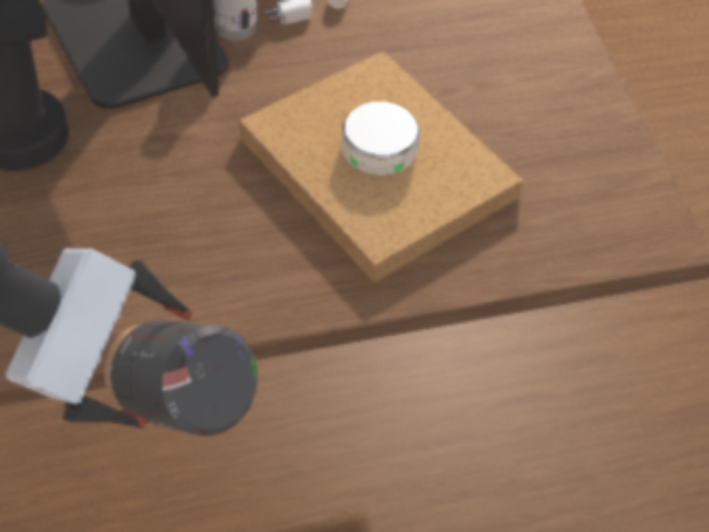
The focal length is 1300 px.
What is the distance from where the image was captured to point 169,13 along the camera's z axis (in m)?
1.37

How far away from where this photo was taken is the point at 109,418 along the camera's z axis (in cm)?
101.6

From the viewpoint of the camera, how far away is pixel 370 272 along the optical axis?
1.36 metres

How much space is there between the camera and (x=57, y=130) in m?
1.44

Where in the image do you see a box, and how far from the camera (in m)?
(368, 203), 1.393 m

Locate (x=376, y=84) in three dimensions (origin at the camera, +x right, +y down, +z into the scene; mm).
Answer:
(26, -212, 1506)

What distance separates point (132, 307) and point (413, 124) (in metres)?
0.36

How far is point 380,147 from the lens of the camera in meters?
1.40

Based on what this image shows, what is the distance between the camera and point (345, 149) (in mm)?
1416

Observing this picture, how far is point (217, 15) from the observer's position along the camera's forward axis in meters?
1.57

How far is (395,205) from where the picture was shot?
1392 millimetres

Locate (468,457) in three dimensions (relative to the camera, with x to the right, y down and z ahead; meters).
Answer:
(0.192, 0.322, 2.203)

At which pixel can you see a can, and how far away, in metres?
(380, 138), 1.404 metres

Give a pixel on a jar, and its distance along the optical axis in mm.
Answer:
[182, 376], 999 mm
